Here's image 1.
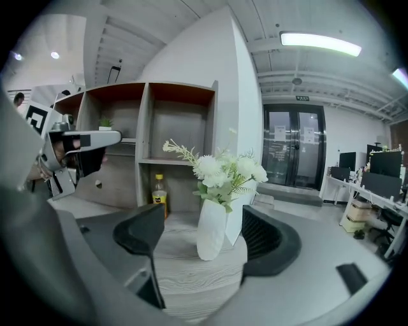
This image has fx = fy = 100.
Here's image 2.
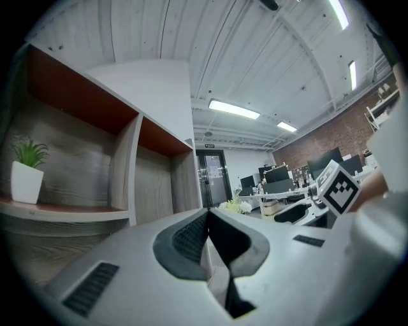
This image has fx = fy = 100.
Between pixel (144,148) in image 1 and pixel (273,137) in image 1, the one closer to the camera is pixel (144,148) in image 1.
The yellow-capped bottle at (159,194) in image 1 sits 13.8 in from the camera.
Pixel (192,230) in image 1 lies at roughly 13.5 in from the camera.
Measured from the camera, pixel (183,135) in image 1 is 16.9 in away.
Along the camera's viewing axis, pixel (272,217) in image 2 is 72.9 in out.
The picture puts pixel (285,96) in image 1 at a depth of 69.6 in.
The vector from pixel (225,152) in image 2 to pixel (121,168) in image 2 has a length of 150.0 in.
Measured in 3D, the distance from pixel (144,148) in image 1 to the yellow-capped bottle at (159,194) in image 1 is 7.3 in.
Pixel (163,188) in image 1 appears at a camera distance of 14.5 in.
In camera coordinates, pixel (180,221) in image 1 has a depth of 15.3 in.
